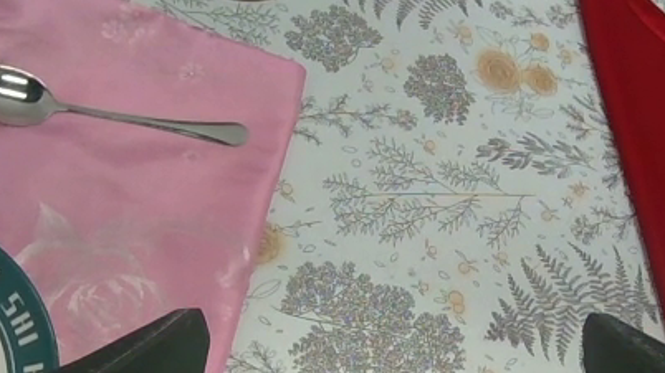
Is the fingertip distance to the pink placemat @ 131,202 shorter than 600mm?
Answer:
Yes
